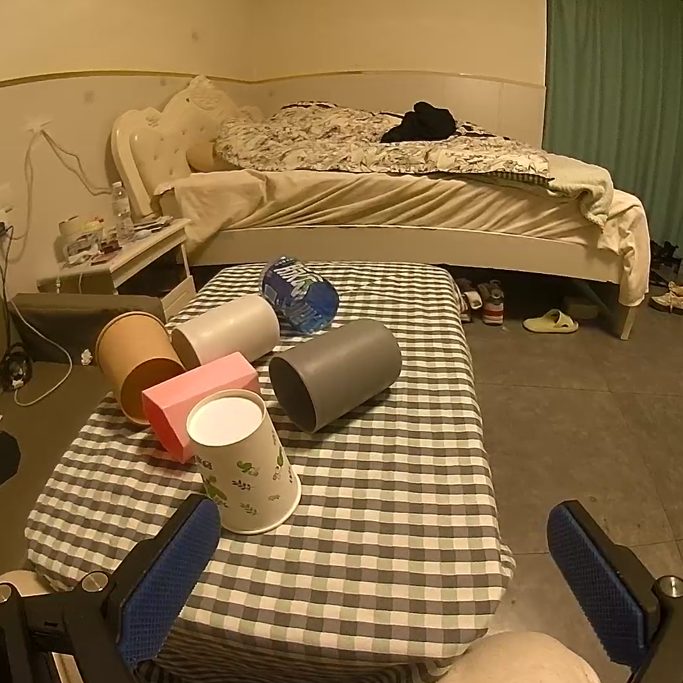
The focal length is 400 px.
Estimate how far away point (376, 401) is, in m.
0.364
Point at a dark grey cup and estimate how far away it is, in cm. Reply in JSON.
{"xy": [335, 372], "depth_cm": 30.7}
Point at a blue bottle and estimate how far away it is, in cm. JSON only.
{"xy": [300, 295], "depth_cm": 42.2}
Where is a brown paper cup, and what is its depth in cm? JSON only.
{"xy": [137, 359], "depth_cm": 29.5}
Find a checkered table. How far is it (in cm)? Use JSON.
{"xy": [386, 500], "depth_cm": 27.7}
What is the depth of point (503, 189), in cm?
120.3
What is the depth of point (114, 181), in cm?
116.4
